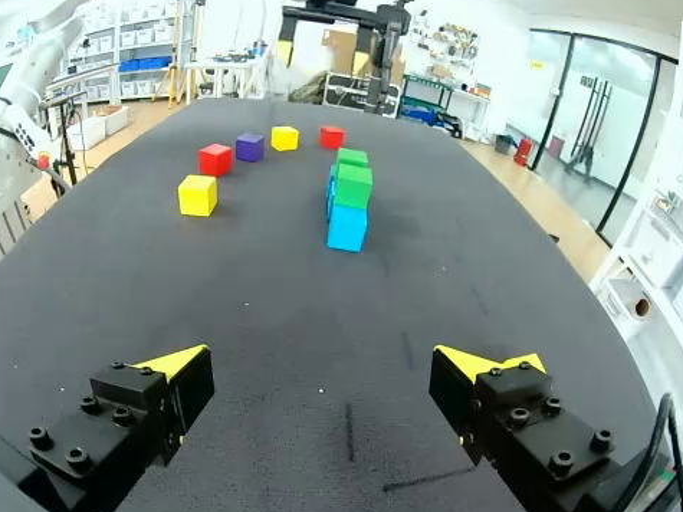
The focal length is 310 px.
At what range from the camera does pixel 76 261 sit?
189mm

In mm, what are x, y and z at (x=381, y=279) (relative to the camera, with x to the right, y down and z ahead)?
(33, 20, 251)

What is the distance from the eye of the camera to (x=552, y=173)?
11.586 feet

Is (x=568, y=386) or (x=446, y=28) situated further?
(x=446, y=28)

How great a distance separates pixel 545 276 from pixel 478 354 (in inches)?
6.98

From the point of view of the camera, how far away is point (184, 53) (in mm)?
3164

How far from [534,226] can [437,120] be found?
4.258 meters

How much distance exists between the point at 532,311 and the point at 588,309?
0.351ft

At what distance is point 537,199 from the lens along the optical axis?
288.0cm

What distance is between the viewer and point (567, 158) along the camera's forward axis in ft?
10.628

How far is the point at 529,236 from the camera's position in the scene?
0.370 metres

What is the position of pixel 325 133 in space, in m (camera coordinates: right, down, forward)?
(-0.025, -0.199, 0.465)

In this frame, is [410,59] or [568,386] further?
[410,59]

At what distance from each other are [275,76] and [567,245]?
13.470 feet

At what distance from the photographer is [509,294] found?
0.868ft

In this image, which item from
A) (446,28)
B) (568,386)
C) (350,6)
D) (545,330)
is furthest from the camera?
(446,28)

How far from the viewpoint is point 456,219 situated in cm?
36.2

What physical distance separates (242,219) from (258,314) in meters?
0.117

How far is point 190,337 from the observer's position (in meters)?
0.172

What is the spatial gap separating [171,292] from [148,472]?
0.425ft

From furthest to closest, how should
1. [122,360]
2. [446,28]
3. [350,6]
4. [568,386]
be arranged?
1. [446,28]
2. [350,6]
3. [568,386]
4. [122,360]

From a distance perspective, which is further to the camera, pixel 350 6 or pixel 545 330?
pixel 350 6

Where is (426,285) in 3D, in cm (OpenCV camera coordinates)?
(7.3, 2.6, 25.4)
